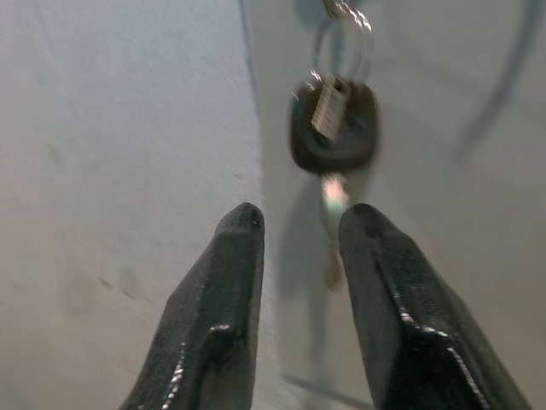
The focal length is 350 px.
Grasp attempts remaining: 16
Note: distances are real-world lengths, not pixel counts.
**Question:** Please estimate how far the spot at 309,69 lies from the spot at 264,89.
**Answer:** 0.023 m.

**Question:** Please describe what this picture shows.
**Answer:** Two dark gripper fingers are positioned near a key with a black head, which is attached to a metal ring and rests on a pale grey surface.

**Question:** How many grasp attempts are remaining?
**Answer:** There are 16 grasp attempts remaining.

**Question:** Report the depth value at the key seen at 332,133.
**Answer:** 0.120 m.

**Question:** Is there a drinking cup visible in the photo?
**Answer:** No, there is not.

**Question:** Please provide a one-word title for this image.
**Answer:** Key

